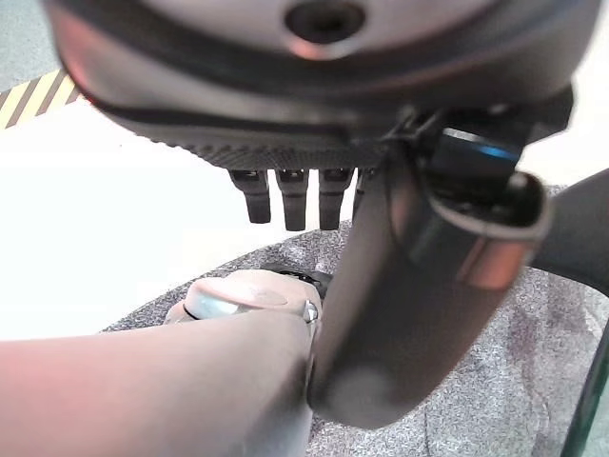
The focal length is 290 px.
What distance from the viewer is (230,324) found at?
13.3 centimetres

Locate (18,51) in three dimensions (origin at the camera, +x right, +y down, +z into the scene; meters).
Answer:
(-0.557, -0.354, 0.522)

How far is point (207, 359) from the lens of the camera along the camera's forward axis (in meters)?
0.098

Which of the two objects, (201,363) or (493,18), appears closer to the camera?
(493,18)

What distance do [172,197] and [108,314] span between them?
0.751ft

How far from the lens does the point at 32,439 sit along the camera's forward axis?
0.168 ft

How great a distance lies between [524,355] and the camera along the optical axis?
0.549m

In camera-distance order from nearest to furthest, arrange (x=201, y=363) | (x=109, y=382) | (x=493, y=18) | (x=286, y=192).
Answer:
(x=493, y=18) → (x=109, y=382) → (x=201, y=363) → (x=286, y=192)

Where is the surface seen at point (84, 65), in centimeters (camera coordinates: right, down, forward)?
(-4.1, -3.1, 5.1)

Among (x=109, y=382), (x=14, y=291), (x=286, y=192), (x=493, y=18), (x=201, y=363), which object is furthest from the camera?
(x=14, y=291)

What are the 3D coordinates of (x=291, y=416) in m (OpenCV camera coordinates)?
(-0.010, 0.066, 0.110)

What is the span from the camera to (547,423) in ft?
1.782

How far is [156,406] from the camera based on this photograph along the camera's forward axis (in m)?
0.073

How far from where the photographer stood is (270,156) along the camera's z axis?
0.081m

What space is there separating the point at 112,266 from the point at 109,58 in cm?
56.7

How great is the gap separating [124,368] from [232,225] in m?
0.470

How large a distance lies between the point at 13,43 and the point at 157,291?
544mm

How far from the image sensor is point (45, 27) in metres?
0.530

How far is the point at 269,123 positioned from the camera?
5.8cm

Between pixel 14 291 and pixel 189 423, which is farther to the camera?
pixel 14 291

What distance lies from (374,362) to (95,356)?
0.072 m

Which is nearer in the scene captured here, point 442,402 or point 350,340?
point 350,340

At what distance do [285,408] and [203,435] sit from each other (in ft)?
0.133
